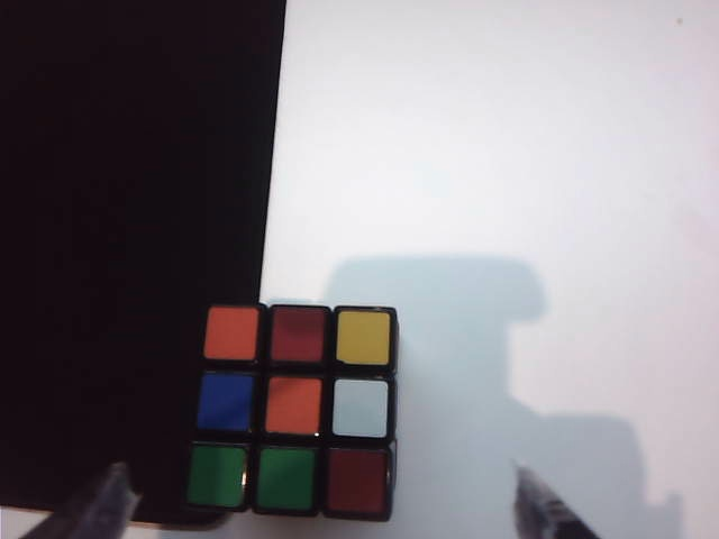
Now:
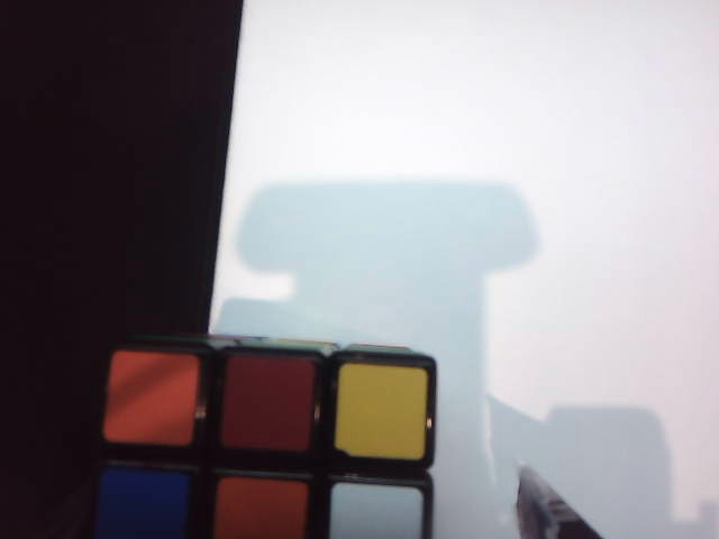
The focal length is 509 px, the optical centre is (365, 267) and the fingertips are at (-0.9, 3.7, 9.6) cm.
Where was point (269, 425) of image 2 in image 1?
[298, 347]
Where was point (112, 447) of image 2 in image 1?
[209, 361]
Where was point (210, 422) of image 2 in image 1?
[265, 347]
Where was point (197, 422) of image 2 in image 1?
[257, 347]
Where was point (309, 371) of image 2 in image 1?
[321, 316]
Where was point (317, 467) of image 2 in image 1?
[326, 371]
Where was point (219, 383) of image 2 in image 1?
[270, 325]
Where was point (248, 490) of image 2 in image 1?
[287, 384]
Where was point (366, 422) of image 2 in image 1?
[354, 344]
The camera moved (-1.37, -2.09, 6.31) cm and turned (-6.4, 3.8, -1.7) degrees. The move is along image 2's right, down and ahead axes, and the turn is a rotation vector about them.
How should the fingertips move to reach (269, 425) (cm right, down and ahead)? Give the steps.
In image 1: (298, 347)
Lens distortion: small
Corrected for the turn = (298, 347) rotated by (6.4, -3.8, 1.7) degrees = (263, 288)
Disparity in y = 288 − 425 = -137 px
Pixels from centre = 288 − 267 = 21 px
Depth = (focal length × move down − pixels from centre × move ahead) / disparity = (509 × (-2.09) − 21 × 6.31) / (-137) = (-1063.81 − 132.51) / (-137) = -1196.32 / (-137) = 8.7 cm
Right of the camera = (x − centre x) × depth / focal length = (269 − 365) × 8.7 / 509 = -1.6 cm
Down from the camera = (y − centre y) × depth / focal length = (425 − 267) × 8.7 / 509 = 2.7 cm
From the fingertips = (right, down, depth) − fingertips = (-1.6, 2.7, 8.7) − (-0.9, 3.7, 9.6) = (-0.7, -1.0, -0.9) cm
Would the fingertips close on that exact spot? maybe
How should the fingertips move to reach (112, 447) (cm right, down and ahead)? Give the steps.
In image 1: (209, 361)
Lens distortion: small
Corrected for the turn = (209, 361) rotated by (6.4, -3.8, 1.7) degrees = (172, 299)
Disparity in y = 299 − 447 = -148 px
Pixels from centre = 299 − 267 = 32 px
Depth = (focal length × move down − pixels from centre × move ahead) / disparity = (509 × (-2.09) − 32 × 6.31) / (-148) = (-1063.81 − 201.92) / (-148) = -1265.73 / (-148) = 8.6 cm
Right of the camera = (x − centre x) × depth / focal length = (112 − 365) × 8.6 / 509 = -4.3 cm
Down from the camera = (y − centre y) × depth / focal length = (447 − 267) × 8.6 / 509 = 3.0 cm
From the fingertips = (right, down, depth) − fingertips = (-4.3, 3.0, 8.6) − (-0.9, 3.7, 9.6) = (-3.4, -0.7, -1.0) cm
Would the fingertips close on that exact spot? maybe
